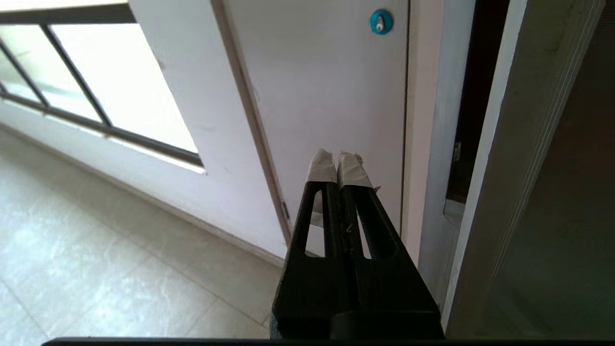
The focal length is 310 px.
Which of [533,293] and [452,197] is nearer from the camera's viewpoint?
[533,293]

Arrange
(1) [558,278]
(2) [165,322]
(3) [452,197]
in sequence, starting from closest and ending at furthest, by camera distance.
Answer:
(1) [558,278]
(3) [452,197]
(2) [165,322]

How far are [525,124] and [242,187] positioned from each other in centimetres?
128.4

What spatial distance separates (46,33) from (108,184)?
3.973 ft

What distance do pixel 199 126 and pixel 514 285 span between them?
121.9cm

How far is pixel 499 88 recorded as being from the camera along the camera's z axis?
6.92 inches

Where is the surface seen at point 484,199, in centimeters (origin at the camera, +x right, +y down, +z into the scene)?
(12.6, 1.8, 22.2)

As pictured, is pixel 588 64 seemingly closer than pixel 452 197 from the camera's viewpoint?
Yes

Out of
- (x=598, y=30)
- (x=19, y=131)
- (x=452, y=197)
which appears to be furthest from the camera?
(x=19, y=131)

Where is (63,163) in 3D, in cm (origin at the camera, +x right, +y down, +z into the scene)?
(-230.6, -10.7, 291.0)

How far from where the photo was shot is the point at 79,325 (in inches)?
63.89

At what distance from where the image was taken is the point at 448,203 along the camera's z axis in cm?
59.0

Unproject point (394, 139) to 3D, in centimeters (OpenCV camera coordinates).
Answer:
(23.3, -9.5, 83.8)

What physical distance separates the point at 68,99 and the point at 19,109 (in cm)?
114.0

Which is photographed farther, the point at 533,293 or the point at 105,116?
the point at 105,116

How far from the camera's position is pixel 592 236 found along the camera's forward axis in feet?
0.792

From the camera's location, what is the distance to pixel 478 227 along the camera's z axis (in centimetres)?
24.1

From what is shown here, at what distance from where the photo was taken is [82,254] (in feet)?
6.588

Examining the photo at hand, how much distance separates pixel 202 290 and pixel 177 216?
0.658 m

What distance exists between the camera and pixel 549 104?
0.554 feet

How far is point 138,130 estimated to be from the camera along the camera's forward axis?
186.8 centimetres

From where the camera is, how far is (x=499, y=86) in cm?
17.6

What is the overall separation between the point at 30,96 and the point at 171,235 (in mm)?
1943
